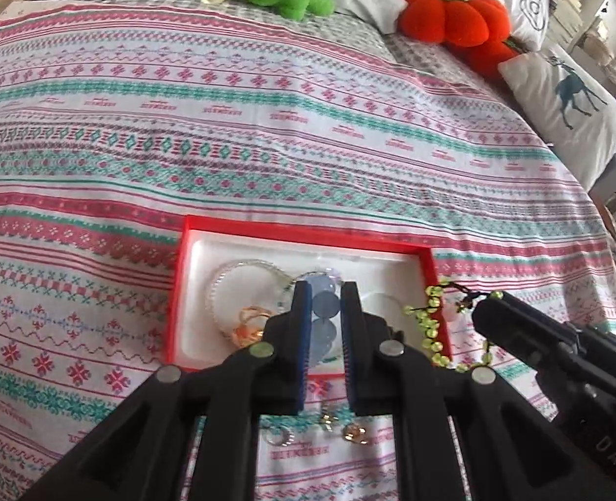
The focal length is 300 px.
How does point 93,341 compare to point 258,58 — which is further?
point 258,58

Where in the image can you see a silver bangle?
(239, 273)

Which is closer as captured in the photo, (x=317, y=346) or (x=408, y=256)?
(x=317, y=346)

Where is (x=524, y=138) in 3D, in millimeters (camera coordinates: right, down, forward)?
(351, -171, 372)

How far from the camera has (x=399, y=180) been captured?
1.073 feet

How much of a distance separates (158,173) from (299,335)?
19.7cm

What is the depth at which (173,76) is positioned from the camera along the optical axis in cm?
27.0

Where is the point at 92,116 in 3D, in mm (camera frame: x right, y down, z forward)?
(-211, -120, 215)

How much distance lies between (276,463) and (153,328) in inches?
4.88

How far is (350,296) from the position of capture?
108 mm

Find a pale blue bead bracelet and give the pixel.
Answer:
(323, 305)

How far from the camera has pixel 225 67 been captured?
0.952 ft

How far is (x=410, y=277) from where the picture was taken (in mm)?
222

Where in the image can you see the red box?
(288,231)

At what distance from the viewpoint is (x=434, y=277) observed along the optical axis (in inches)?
8.40

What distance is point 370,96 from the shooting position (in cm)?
34.4

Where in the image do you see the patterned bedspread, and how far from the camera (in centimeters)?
(288, 128), 29.3 centimeters

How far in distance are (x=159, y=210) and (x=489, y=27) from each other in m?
0.81

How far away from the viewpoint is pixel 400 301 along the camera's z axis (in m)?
0.22

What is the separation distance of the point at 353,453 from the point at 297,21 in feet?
1.96

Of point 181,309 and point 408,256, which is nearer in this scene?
point 181,309
